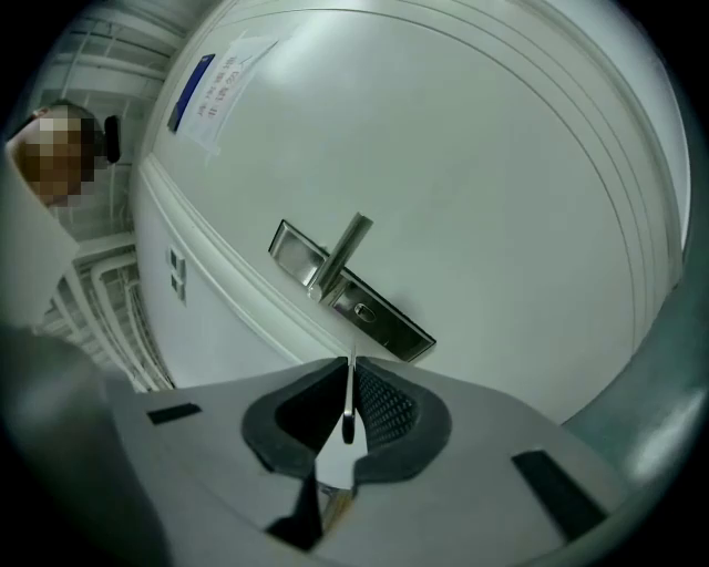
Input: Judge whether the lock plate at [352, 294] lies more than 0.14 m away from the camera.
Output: Yes.
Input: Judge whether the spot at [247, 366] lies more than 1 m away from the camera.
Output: No.
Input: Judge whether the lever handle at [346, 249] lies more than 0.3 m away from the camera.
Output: No.
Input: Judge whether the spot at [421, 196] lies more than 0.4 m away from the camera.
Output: No.
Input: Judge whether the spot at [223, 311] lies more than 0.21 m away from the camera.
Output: Yes.
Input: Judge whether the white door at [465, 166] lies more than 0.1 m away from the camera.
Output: Yes.
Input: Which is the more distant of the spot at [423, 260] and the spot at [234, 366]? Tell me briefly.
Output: The spot at [234, 366] is deeper.
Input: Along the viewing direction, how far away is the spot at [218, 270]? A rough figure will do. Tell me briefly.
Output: I'd estimate 0.33 m.
